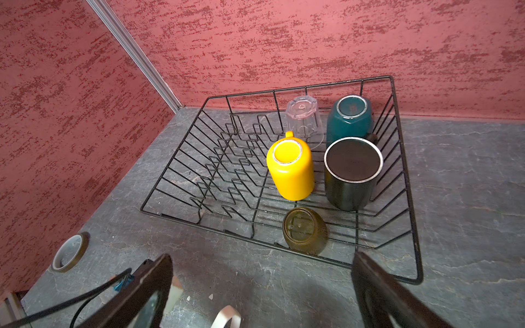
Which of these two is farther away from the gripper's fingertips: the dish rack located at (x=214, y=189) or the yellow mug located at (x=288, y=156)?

The dish rack

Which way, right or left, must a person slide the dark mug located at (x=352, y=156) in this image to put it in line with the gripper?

Left

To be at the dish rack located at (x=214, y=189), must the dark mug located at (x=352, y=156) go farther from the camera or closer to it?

Farther

